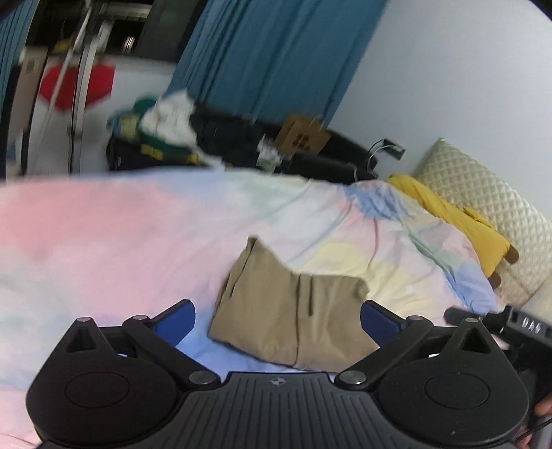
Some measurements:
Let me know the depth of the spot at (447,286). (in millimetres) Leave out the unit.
751
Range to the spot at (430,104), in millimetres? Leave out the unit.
1317
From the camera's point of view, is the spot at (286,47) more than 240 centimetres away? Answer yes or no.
no
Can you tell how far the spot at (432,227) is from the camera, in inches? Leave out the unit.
38.2
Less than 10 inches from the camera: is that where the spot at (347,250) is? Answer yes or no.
no
